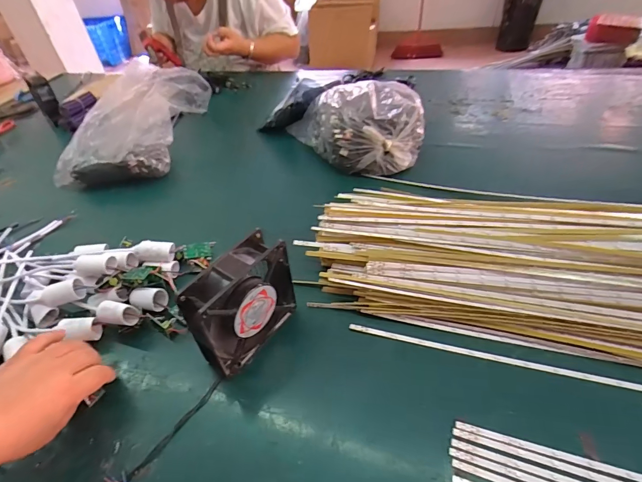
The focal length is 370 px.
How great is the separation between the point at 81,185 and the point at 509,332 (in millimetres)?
790

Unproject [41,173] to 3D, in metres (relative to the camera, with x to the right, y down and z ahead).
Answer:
(-0.642, -0.156, 0.780)

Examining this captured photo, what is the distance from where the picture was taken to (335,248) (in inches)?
19.17

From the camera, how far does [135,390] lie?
38.9cm

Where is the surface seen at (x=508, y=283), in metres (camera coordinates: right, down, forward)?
(0.207, 0.047, 0.439)

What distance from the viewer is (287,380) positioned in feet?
1.308

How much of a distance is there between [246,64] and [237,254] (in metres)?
1.074

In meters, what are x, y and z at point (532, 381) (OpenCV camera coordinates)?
(0.209, 0.140, 0.396)

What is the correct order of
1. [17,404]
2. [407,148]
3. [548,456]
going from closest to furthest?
[17,404] < [548,456] < [407,148]

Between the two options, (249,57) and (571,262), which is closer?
(571,262)

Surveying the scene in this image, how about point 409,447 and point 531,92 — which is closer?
point 409,447

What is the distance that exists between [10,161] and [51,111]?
18.3cm

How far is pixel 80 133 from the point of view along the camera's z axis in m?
0.699

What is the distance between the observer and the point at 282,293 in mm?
427

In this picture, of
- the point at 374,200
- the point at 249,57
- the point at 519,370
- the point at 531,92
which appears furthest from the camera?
the point at 249,57

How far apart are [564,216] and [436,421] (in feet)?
0.996

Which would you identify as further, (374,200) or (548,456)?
(374,200)

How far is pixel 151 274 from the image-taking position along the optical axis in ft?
1.541

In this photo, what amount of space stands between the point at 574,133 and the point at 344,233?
0.545 metres

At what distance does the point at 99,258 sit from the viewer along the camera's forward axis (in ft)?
1.460

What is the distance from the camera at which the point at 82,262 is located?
442mm

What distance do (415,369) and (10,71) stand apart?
1.757 m

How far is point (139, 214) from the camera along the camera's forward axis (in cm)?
73.1
